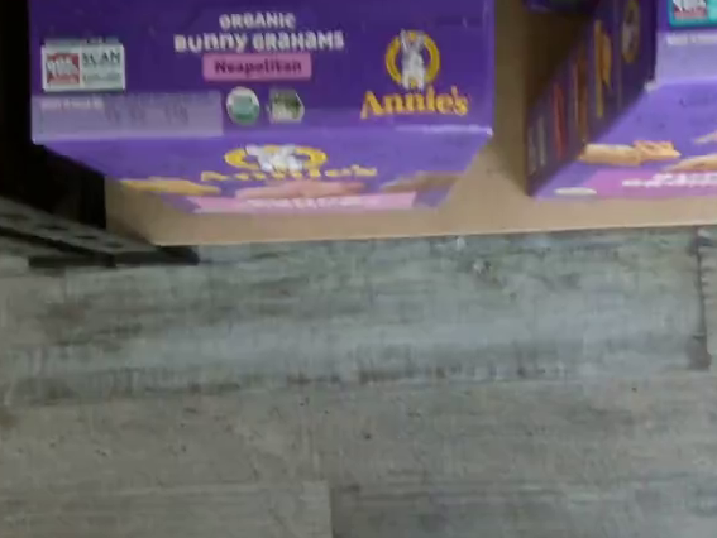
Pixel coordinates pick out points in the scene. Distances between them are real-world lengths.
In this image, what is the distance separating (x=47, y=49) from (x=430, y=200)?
19.7 centimetres

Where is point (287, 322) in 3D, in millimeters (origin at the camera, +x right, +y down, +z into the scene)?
(-46, 35, 493)

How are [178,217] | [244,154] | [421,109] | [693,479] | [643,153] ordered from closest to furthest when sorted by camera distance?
1. [421,109]
2. [244,154]
3. [643,153]
4. [178,217]
5. [693,479]

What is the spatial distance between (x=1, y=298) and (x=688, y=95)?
436 millimetres

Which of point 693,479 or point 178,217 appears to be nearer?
point 178,217

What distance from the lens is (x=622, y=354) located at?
0.480 meters

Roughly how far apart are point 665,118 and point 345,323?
0.273 m

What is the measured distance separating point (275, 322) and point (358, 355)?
0.192 ft

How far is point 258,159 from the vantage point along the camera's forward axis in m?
0.256

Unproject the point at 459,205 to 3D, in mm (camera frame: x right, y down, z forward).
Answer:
(56, -35, 422)

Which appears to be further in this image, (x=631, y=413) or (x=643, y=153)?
(x=631, y=413)

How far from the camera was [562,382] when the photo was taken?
48.0cm

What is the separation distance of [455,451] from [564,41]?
252mm

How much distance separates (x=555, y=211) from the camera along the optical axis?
42.1 centimetres

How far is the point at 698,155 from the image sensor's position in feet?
1.013

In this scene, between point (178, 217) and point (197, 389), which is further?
point (197, 389)

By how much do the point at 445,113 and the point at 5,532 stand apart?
42.6cm

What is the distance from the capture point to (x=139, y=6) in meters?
0.225

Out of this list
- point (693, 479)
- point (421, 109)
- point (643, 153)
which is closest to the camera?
point (421, 109)

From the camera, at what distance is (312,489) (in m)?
0.482

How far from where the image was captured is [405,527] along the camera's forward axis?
18.76 inches

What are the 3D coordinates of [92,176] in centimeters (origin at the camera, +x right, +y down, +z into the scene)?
(-14.5, -5.1, 41.8)

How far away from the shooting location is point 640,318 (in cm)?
48.2
